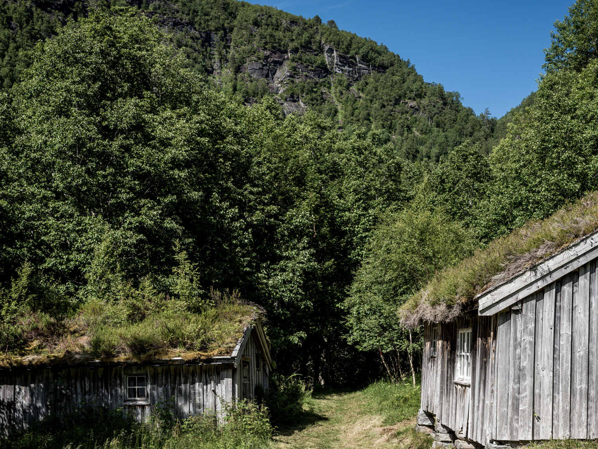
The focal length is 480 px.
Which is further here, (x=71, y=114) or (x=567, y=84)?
(x=567, y=84)

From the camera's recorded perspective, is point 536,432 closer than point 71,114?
Yes

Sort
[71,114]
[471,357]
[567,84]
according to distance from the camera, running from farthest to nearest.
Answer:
[567,84]
[71,114]
[471,357]

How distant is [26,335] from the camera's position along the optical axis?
1464 cm

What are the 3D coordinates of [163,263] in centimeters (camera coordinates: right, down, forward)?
(-614, 180, 2233)

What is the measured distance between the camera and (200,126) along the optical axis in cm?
2439

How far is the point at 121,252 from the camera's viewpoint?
20406mm

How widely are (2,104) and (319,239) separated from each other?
60.7 ft

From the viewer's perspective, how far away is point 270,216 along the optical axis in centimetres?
2833

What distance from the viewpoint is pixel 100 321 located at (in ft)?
49.7

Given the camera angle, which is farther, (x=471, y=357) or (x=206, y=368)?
(x=206, y=368)

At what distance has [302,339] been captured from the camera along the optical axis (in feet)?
94.0

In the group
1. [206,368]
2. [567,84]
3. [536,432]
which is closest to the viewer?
[536,432]

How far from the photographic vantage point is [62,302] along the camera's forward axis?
1677 centimetres

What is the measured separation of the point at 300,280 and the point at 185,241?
6.89 metres

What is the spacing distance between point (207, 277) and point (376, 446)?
1295 cm

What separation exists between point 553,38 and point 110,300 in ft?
123

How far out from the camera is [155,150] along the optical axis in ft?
74.5

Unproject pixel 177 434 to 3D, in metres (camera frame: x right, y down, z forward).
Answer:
(-3.19, 5.54, 12.79)

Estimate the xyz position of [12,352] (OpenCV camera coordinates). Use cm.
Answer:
(-821, 368, 1427)

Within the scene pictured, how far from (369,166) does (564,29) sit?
18.7 meters

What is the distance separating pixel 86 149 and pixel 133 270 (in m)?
5.57

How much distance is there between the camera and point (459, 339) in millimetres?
10831
